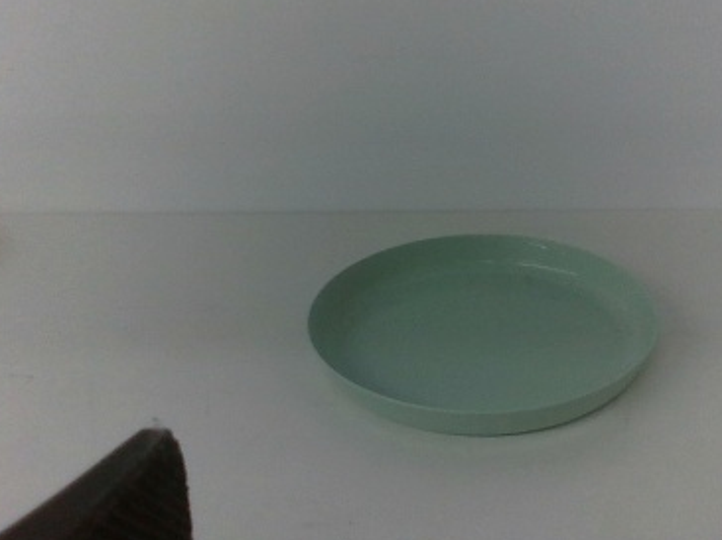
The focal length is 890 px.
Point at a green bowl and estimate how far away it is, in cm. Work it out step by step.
Position in the image: (484, 332)
Endpoints: (310, 335), (655, 335)
Apparent size = 655 - 310 = 345 px
Real size ≈ 18.3 cm
Distance from the camera = focal length × real size / apparent size = 890 × 18.3 / 345 = 47.2 cm
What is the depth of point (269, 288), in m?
0.553
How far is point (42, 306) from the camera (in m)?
0.539
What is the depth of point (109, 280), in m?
0.567
